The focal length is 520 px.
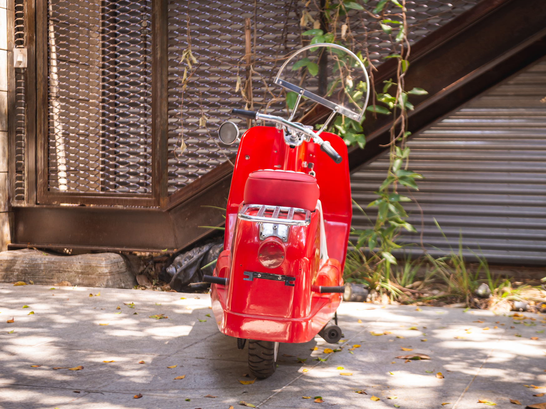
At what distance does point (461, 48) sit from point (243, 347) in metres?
3.24

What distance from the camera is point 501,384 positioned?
2589 mm

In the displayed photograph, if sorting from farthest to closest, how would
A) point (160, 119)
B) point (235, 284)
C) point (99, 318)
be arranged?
point (160, 119)
point (99, 318)
point (235, 284)

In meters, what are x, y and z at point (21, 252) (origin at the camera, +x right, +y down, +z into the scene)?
(-2.54, 0.48, 5.31)

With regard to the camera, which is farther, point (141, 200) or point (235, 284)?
point (141, 200)

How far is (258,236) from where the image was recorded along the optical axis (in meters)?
2.38

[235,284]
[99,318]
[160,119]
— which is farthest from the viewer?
[160,119]

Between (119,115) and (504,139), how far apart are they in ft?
13.8

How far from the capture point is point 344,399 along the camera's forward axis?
241 centimetres

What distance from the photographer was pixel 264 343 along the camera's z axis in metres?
2.54

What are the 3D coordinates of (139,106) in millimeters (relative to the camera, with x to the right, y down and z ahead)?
(-1484, -1091, 5816)

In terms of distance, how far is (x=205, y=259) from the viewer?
4.95m

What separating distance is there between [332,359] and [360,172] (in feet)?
9.79

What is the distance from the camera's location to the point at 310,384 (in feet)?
8.55

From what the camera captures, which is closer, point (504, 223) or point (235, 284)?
point (235, 284)

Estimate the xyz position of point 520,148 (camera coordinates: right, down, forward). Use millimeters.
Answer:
(2545, -575, 5237)

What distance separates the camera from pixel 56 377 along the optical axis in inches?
105

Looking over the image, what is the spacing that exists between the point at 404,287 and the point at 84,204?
3255mm

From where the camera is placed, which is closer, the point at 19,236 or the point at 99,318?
the point at 99,318

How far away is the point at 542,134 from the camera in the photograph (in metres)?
5.20

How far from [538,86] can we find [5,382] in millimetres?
5210

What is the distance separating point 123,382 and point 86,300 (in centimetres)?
193

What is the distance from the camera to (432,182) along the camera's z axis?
5462 millimetres
